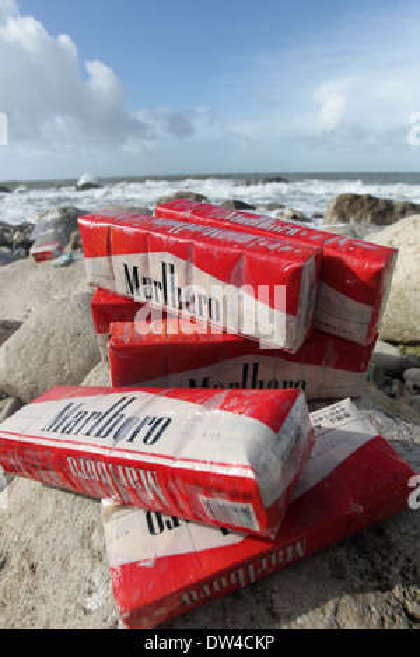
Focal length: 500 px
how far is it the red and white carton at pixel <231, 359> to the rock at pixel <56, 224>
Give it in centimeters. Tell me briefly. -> Roughly 168.2 cm in a straight line.
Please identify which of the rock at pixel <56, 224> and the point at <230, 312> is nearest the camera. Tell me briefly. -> Should be the point at <230, 312>.
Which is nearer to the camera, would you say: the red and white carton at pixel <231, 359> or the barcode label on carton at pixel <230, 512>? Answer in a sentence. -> It's the barcode label on carton.
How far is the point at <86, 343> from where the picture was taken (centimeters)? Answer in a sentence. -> It's about 80.0 cm away.
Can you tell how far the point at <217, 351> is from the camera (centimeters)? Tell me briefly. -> About 54.9 cm.
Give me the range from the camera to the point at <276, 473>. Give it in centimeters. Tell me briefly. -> Roughly 35.6 cm from the viewpoint.
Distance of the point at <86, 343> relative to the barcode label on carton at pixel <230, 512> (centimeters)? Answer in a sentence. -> My estimate is 50.0 cm.
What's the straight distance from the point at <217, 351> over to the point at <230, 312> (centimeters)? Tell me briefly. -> Around 4.7 cm.
